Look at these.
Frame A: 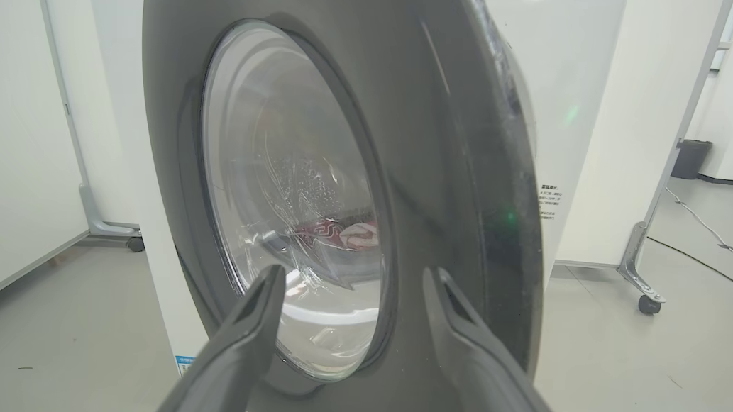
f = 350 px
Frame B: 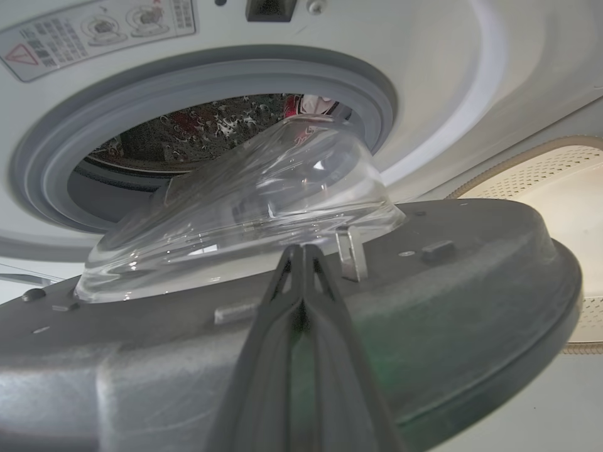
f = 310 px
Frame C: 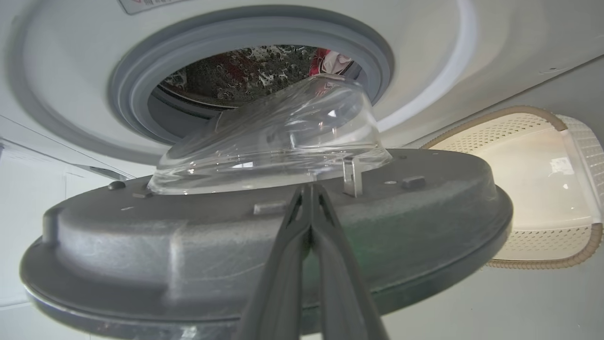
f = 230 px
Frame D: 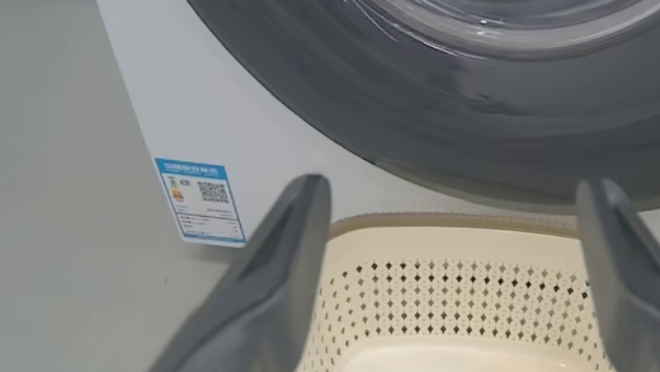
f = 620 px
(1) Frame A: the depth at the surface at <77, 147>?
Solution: Close to 108.0 cm.
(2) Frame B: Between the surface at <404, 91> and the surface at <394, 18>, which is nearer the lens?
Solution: The closer one is the surface at <394, 18>.
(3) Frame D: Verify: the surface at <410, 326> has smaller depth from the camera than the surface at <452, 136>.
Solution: no
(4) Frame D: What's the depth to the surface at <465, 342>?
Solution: It's roughly 57.0 cm from the lens.
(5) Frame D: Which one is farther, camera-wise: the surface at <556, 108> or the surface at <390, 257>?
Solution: I think the surface at <390, 257>.
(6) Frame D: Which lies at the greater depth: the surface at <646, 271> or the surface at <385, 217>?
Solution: The surface at <385, 217>.
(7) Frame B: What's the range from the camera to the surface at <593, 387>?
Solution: The surface at <593, 387> sits about 39.4 cm away.
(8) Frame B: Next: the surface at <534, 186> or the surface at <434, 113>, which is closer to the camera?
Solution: Looks like the surface at <434, 113>.
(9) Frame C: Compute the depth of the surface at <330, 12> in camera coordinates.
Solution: About 15.8 cm from the camera.
